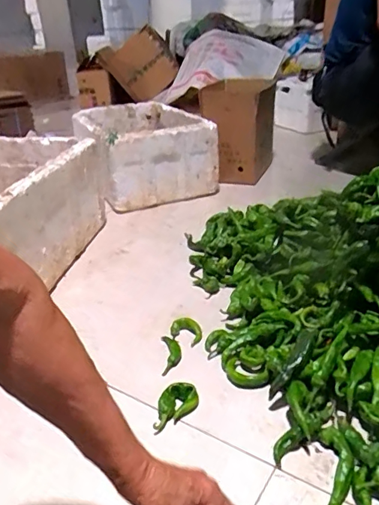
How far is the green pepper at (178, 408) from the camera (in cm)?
66.1
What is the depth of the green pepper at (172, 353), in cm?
77.6
